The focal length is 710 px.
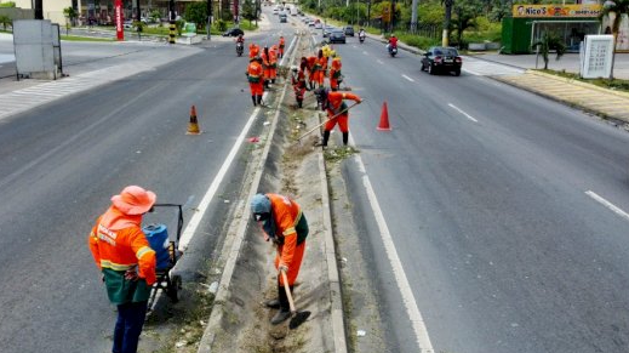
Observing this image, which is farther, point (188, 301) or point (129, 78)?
point (129, 78)

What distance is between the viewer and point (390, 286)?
825 centimetres

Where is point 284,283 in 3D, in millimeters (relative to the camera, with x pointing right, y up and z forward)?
(-311, -1091, 7268)

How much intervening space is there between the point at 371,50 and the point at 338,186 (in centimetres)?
4509

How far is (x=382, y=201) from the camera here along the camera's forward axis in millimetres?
11892

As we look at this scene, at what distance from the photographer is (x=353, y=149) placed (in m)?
16.2

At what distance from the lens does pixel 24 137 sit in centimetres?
1707

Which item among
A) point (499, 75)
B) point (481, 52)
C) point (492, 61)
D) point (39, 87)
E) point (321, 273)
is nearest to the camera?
point (321, 273)

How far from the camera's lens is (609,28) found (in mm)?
50890

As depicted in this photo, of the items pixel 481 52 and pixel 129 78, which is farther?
pixel 481 52

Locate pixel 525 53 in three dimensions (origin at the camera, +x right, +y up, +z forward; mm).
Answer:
(15774, 9165, 54887)

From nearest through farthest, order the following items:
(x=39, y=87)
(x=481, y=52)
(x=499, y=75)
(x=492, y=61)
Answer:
(x=39, y=87) < (x=499, y=75) < (x=492, y=61) < (x=481, y=52)

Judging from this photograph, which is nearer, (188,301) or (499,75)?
(188,301)

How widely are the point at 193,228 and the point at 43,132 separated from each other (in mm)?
9425

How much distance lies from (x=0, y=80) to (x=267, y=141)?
18.5m

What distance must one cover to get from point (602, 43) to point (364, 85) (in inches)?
458

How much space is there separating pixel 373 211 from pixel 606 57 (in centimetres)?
2583

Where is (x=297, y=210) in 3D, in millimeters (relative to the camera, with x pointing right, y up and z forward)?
(-177, -350, 7351)

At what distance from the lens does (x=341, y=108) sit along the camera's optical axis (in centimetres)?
1587

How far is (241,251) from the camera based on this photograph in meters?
8.93

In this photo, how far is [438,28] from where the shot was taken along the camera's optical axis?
7202 centimetres

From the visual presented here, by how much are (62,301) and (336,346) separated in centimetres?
311

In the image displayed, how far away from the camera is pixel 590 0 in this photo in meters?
61.8
